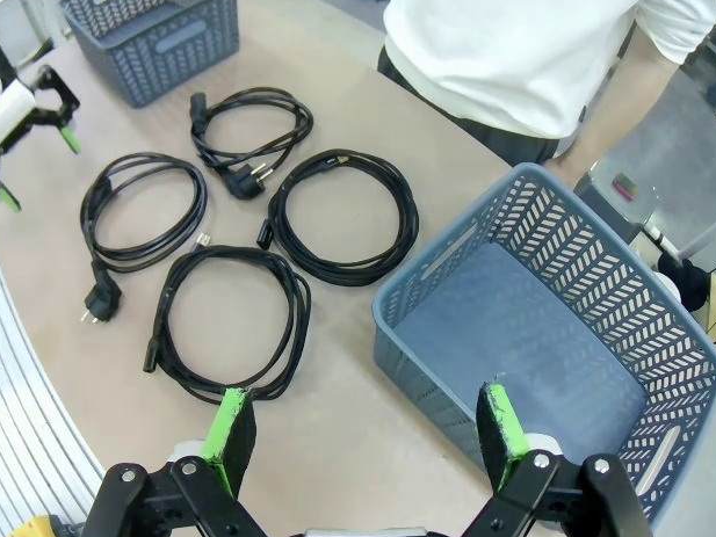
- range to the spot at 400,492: 0.35 metres
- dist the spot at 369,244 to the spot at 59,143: 0.49 metres
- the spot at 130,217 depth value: 0.45 metres
